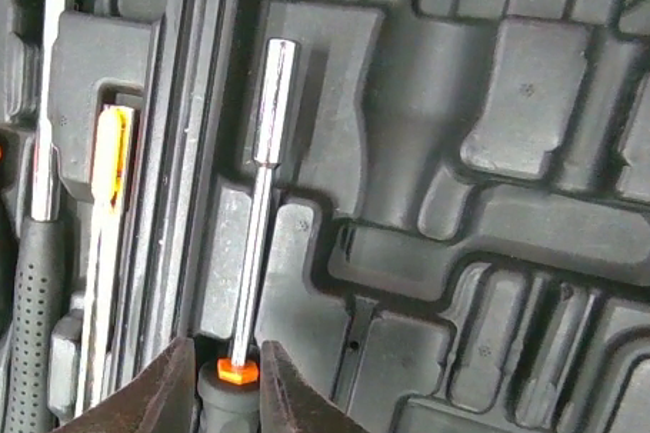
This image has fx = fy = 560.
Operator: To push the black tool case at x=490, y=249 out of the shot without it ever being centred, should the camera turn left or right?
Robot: Left
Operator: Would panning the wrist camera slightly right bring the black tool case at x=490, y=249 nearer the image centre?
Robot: Yes
